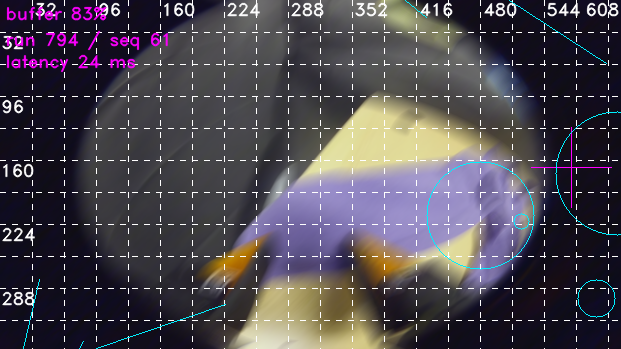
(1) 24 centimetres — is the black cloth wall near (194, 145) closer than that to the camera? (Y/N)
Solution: N
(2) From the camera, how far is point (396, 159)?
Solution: 25.1 centimetres
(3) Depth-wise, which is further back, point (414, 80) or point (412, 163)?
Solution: point (414, 80)
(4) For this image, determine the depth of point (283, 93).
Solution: 69.6 centimetres
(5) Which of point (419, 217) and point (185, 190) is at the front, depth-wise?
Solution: point (419, 217)
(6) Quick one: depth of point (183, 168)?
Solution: 40.4 centimetres
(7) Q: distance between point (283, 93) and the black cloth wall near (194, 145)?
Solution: 53.9 centimetres
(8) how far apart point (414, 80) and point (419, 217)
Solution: 58.6 centimetres
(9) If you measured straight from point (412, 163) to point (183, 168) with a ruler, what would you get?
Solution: 65.5 centimetres
